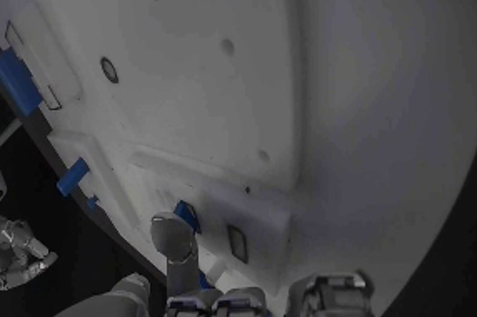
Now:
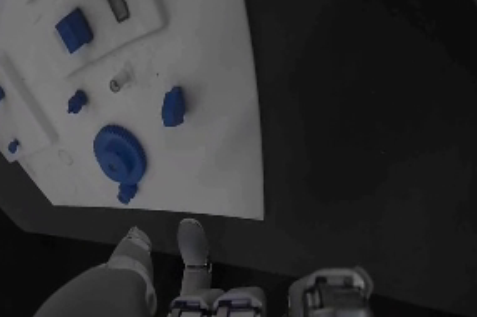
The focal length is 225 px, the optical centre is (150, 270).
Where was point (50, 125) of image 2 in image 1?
[135, 216]
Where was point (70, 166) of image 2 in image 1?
[148, 243]
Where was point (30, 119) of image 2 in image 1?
[115, 205]
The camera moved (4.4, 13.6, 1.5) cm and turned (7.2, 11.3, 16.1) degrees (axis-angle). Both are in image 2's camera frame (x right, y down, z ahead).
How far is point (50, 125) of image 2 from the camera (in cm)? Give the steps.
Match in image 1: (135, 216)
Lens distortion: too large to triangulate
Depth by eye ≈ 23.8 cm
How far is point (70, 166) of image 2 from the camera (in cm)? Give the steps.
Match in image 1: (148, 243)
Lens distortion: too large to triangulate
Depth by eye ≈ 28.9 cm
